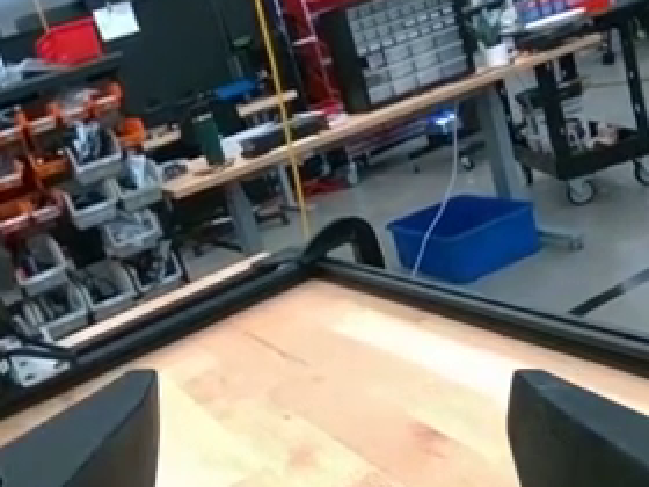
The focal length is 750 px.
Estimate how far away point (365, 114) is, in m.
2.70
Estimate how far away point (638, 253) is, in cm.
261.9
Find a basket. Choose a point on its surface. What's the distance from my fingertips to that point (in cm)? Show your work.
Where the fingertips would meet: pixel (331, 398), depth ≈ 10.9 cm
Basket: pixel (483, 240), depth ≈ 286.6 cm
Forward = object depth - fingertip depth = 286.6 - 10.9 = 275.7 cm
Right of the fingertips ≈ 84.7 cm
Down from the fingertips ≈ -13.6 cm
Total distance = sqrt(forward^2 + right^2 + down^2) = sqrt(275.7^2 + 84.7^2 + (-13.6)^2) = 288.7 cm
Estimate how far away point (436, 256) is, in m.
2.91
